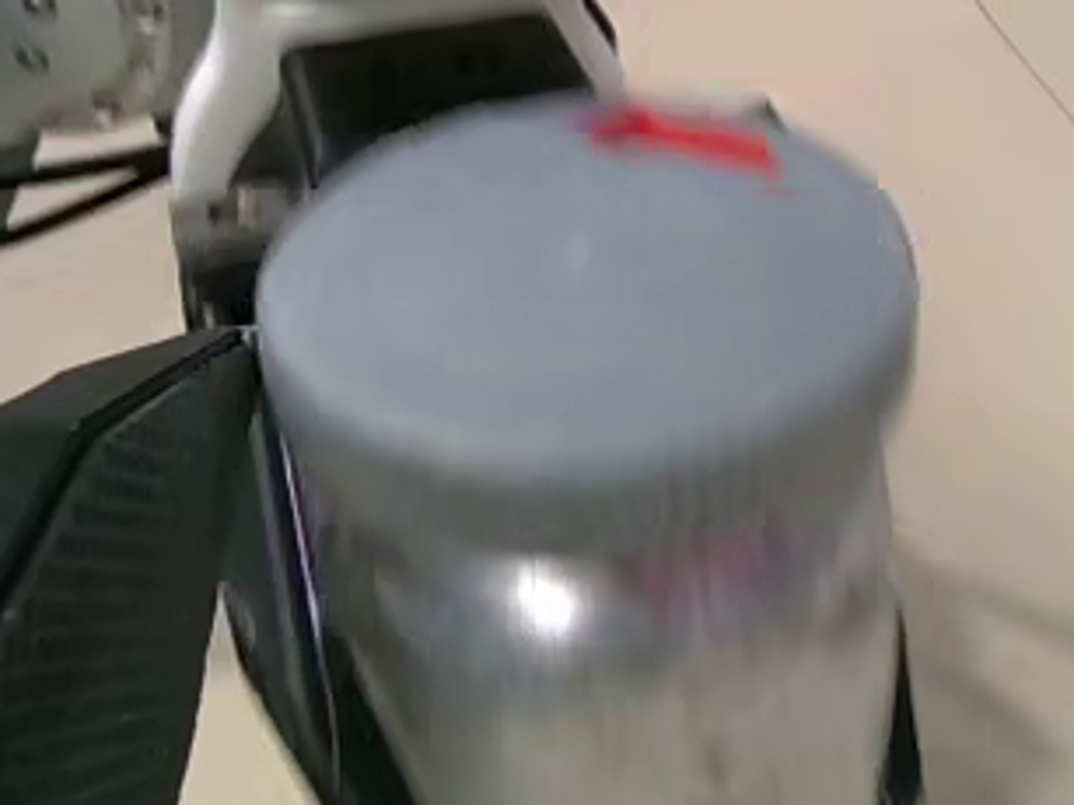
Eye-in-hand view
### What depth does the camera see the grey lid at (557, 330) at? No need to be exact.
0.09 meters

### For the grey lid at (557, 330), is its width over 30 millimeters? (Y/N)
Y

